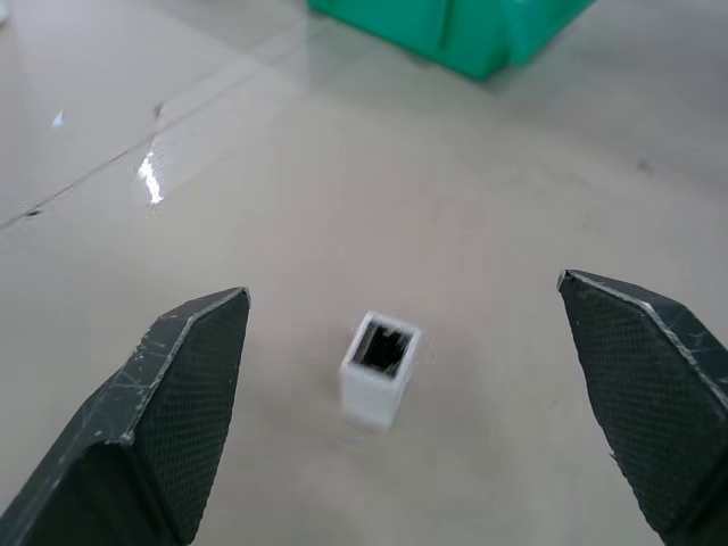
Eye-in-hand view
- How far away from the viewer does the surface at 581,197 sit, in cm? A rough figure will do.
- 20 cm.
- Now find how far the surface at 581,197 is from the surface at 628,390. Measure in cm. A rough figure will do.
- 15 cm.
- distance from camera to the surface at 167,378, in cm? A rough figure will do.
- 6 cm.
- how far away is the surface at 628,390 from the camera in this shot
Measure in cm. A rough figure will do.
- 8 cm.
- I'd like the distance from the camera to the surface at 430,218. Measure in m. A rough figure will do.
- 0.19 m.
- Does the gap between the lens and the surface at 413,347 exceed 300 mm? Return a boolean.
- False
